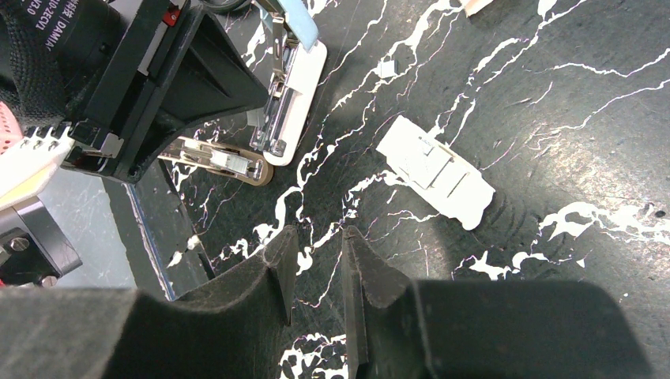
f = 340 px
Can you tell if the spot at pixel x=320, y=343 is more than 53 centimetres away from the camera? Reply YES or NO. NO
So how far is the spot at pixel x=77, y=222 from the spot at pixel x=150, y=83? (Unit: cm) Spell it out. Forty-nine centimetres
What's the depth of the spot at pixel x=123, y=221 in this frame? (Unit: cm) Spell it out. Forty-four centimetres
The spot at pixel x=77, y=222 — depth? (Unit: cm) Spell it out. Fifty-two centimetres
